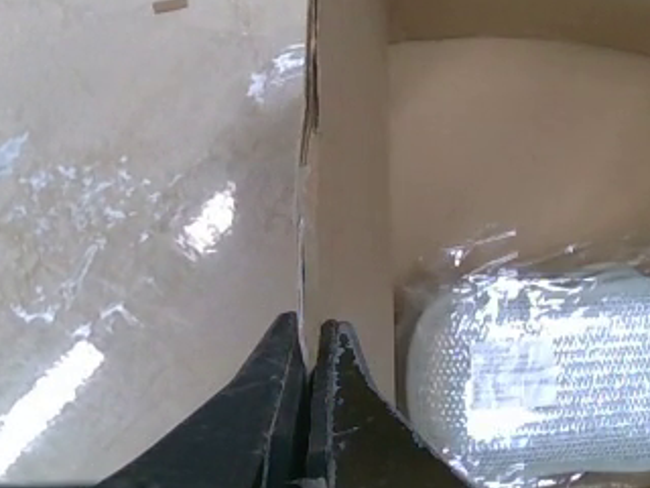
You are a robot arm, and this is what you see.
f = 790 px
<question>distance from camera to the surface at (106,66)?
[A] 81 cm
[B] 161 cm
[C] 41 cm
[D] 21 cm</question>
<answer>C</answer>
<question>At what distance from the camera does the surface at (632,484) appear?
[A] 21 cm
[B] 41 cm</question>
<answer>B</answer>
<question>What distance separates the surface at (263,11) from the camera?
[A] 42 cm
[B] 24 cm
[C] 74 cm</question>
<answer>A</answer>
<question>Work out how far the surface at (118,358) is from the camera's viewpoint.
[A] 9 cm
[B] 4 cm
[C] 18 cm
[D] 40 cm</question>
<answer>D</answer>
